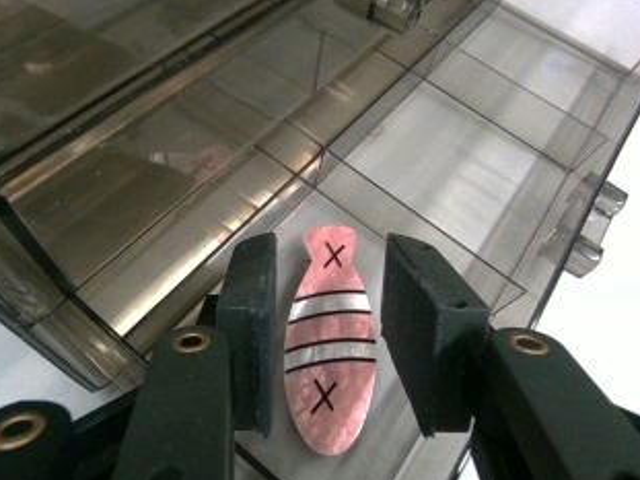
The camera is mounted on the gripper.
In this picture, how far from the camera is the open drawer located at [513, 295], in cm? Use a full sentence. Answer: The open drawer located at [513, 295] appears at a camera distance of 13.6 cm.
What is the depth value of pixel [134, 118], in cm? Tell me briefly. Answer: Looking through the camera, pixel [134, 118] is about 6.5 cm away.
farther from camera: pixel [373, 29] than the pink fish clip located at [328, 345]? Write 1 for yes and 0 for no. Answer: 1
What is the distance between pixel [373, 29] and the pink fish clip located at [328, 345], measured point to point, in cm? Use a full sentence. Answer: The segment joining pixel [373, 29] and the pink fish clip located at [328, 345] has a length of 8.0 cm.
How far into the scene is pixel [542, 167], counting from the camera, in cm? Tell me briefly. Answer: Along the camera's viewing axis, pixel [542, 167] is 16.4 cm out.
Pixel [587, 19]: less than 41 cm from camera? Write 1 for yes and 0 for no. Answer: 1
